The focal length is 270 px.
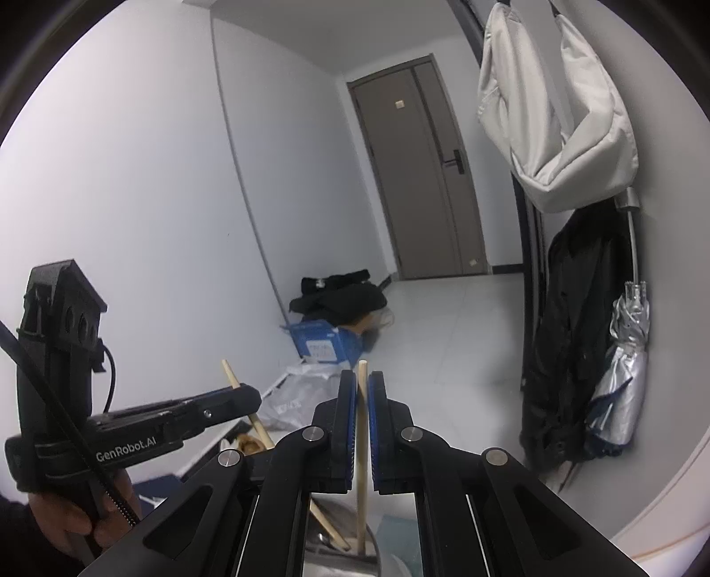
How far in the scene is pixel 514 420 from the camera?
0.83 meters

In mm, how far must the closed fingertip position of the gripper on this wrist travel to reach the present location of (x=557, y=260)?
314

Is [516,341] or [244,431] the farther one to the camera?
[516,341]

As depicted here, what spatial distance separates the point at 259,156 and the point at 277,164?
0.452 ft

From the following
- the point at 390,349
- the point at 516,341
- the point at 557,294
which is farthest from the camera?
the point at 390,349

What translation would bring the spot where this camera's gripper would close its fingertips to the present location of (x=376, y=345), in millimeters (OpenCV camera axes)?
(78, 176, 1491)

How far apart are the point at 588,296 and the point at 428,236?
221.0 centimetres

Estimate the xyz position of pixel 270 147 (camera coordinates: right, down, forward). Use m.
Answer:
(-0.543, -0.944, 1.330)

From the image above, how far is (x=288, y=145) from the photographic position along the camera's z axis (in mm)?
1456

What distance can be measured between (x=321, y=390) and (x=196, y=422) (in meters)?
1.03

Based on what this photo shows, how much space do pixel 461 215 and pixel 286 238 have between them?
145.6 cm

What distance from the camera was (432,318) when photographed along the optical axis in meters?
1.75

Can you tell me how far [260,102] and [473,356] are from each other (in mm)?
1883

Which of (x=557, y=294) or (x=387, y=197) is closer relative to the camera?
(x=557, y=294)

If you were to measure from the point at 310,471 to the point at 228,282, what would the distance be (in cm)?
121.4

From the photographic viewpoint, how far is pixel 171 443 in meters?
0.10

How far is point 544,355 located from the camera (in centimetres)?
30.9

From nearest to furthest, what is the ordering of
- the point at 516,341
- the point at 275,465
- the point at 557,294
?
the point at 275,465
the point at 557,294
the point at 516,341

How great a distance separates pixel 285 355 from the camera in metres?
1.40

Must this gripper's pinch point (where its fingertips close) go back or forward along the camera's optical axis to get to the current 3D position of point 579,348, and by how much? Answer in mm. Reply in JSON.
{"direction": "forward", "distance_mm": 131}

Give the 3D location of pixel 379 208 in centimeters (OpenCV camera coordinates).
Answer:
(14.5, -91.5, 238.4)

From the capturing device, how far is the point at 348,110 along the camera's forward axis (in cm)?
202.6

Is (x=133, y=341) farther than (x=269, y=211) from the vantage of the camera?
No

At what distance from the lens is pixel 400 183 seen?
2.23 meters

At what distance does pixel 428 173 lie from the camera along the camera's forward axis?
2064mm

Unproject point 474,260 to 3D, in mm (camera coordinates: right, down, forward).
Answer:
(967, -423, 2233)

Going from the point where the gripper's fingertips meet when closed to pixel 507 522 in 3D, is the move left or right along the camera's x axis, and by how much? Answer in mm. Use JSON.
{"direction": "right", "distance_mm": 35}
